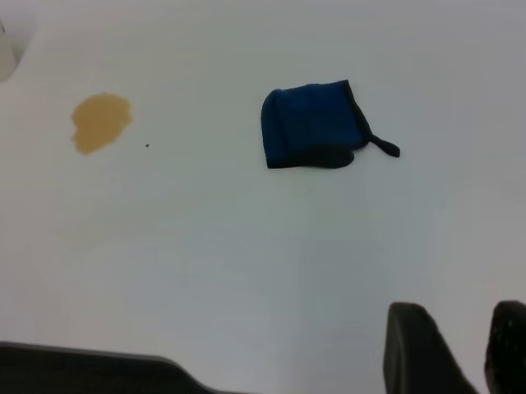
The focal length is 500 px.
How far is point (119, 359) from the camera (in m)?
0.463
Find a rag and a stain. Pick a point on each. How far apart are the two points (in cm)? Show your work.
Rag: at (314, 126), depth ≈ 59.7 cm
Stain: at (100, 121), depth ≈ 61.8 cm
Gap in the image plane ≈ 26.1 cm
Depth gap = 61.8 - 59.7 = 2.1 cm
Total distance = sqrt(gap in the image plane^2 + depth gap^2) = sqrt(26.1^2 + 2.1^2) = 26.2 cm
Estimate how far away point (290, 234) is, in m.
0.533
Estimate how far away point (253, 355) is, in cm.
46.5
